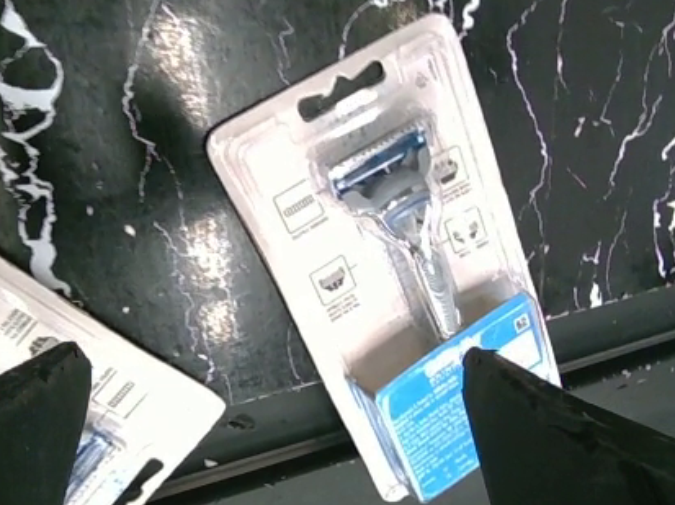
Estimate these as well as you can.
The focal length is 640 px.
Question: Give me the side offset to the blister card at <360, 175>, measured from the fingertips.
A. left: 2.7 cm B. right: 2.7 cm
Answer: B

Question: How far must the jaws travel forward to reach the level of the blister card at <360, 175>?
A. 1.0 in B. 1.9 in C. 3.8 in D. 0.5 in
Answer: C

